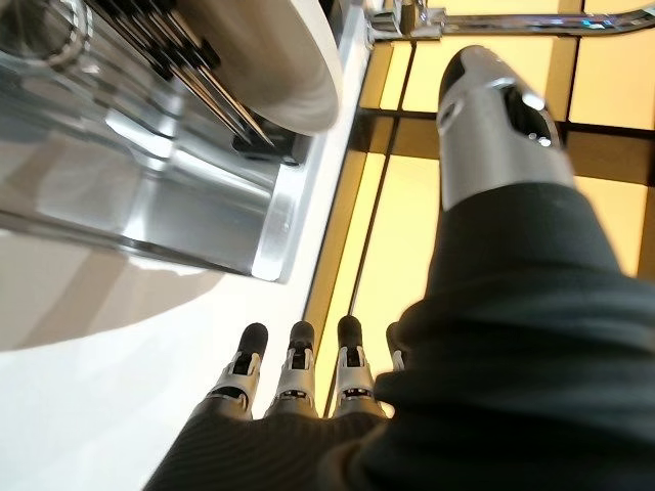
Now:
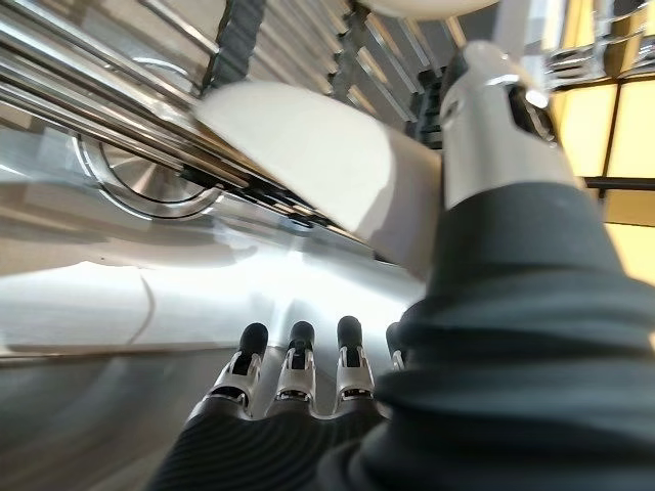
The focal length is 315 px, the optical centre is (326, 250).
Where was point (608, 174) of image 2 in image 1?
[402, 108]
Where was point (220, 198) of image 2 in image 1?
[75, 67]
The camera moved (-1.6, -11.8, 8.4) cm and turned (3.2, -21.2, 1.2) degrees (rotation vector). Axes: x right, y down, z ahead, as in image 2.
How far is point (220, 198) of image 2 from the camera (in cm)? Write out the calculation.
Match in image 1: (75, 67)
Lens distortion: small
With the camera's turn undone = (75, 67) rotated by (-3.2, 21.2, -1.2) degrees = (229, 123)
Shift in y = 123 - 198 = -75 px
Pixels from centre = 123 - 250 = -127 px
Depth = (focal length · move down - pixels from centre · move ahead) / shift = (315 · (-11.8) - (-127) · 8.4) / (-75) = (-3717 - (-1066.8)) / (-75) = -2650.2 / (-75) = 35.3 cm
